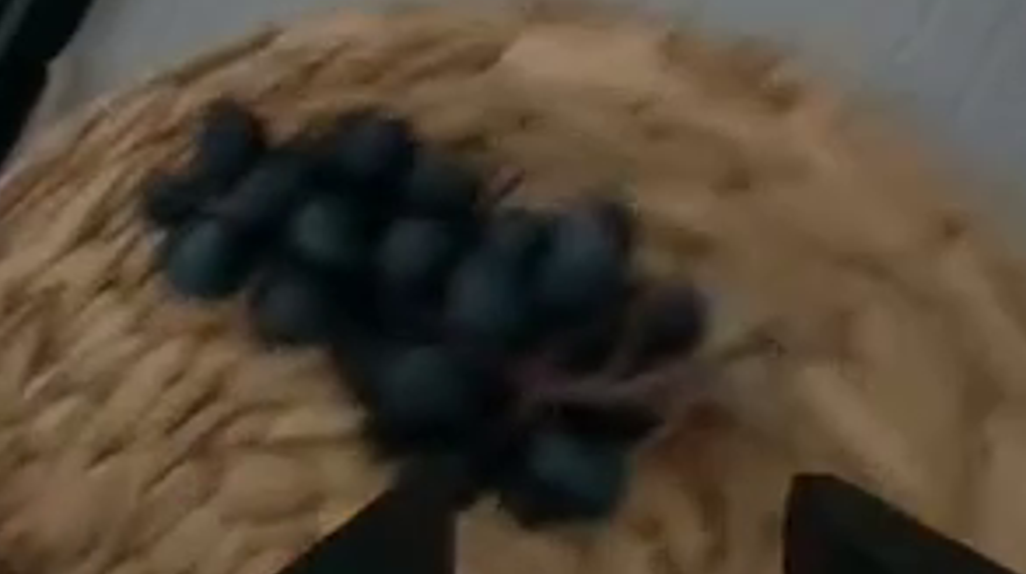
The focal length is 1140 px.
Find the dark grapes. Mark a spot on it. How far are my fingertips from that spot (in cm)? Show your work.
Where the fingertips would meet: pixel (637, 537), depth: about 11.0 cm
Dark grapes: pixel (425, 295), depth: about 22.1 cm
Forward = object depth - fingertip depth = 22.1 - 11.0 = 11.1 cm
Right of the fingertips: about -3.1 cm
Down from the fingertips: about -2.7 cm
Straight-line distance = sqrt(forward^2 + right^2 + down^2) = sqrt(11.1^2 + (-3.1)^2 + (-2.7)^2) = 11.8 cm
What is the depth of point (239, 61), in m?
0.305
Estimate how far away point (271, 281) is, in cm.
24.6
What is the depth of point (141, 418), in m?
0.291
